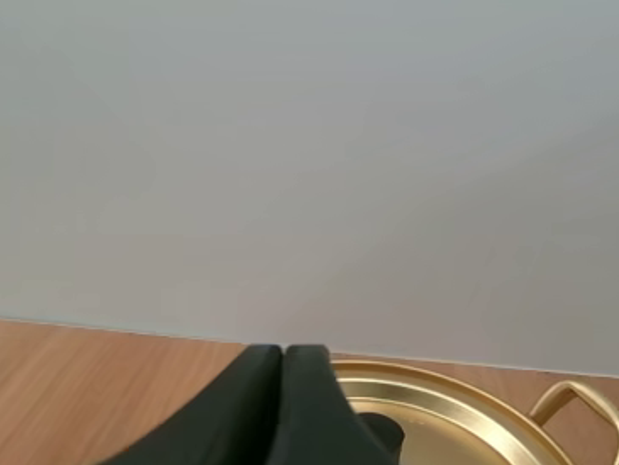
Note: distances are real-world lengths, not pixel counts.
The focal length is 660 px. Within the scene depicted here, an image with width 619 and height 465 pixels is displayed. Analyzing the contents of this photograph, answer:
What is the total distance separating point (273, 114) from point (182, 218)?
92 millimetres

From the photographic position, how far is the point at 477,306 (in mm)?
433

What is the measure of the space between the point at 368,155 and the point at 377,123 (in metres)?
0.021

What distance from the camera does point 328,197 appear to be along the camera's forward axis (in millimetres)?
414

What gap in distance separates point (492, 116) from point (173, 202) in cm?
20.5

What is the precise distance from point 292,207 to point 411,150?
3.26 inches

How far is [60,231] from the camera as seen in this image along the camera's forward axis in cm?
44.0

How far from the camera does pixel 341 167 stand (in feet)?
1.328

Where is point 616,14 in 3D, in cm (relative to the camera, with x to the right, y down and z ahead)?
(17.3, -12.3, 35.4)

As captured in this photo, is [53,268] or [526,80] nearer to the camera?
[526,80]

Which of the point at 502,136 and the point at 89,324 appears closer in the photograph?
the point at 502,136

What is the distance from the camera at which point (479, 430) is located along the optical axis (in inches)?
11.12

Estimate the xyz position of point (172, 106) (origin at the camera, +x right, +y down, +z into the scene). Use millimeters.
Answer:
(-82, -76, 399)

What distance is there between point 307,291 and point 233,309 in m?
0.053

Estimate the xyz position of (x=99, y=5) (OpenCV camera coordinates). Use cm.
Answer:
(-11.9, -12.9, 37.9)

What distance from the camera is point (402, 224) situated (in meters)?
0.416

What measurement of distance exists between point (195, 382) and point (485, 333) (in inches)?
7.52

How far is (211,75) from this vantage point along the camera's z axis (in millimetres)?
389

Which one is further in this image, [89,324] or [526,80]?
[89,324]

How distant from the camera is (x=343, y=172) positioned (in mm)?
406

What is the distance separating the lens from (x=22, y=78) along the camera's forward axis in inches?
15.78
